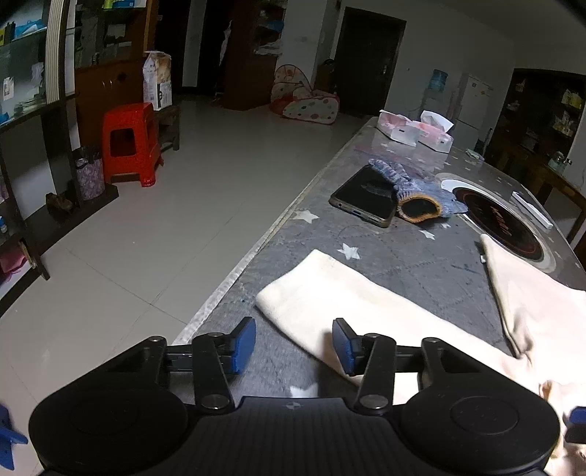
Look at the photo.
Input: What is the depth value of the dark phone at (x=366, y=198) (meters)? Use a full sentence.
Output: In this image, the depth of the dark phone at (x=366, y=198) is roughly 0.326 m.
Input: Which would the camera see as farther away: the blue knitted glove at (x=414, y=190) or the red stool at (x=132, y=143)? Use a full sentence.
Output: Seen from the camera, of the blue knitted glove at (x=414, y=190) and the red stool at (x=132, y=143) the further one is the red stool.
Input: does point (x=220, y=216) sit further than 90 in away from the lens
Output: Nope.
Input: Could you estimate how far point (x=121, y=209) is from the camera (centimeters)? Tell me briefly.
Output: The camera is separated from point (x=121, y=209) by 131.1 cm.
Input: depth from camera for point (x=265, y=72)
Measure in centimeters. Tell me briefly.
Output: Looking through the camera, point (x=265, y=72) is about 321.4 cm away.
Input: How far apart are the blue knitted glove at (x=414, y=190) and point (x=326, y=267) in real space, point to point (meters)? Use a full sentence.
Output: The actual distance between the blue knitted glove at (x=414, y=190) and point (x=326, y=267) is close to 0.180 m.
